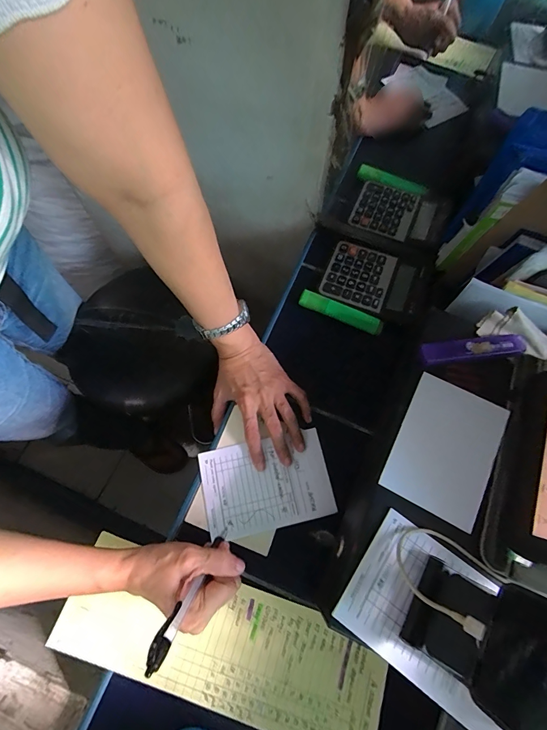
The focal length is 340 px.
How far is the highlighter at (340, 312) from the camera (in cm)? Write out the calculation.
Opposite edges: (300, 296), (382, 328)
Real span ≈ 12.1 cm
Apparent span = √((382 − 300)² + (328 − 296)²) = 88 px
Distance = focal length × real span / apparent span = 340 × 12.1 / 88 = 46.8 cm
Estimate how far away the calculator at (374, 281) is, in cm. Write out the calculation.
Opposite edges: (325, 269), (425, 296)
Real span ≈ 14.7 cm
Apparent span = √((425 − 325)² + (296 − 269)²) = 104 px
Distance = focal length × real span / apparent span = 340 × 14.7 / 104 = 48.1 cm
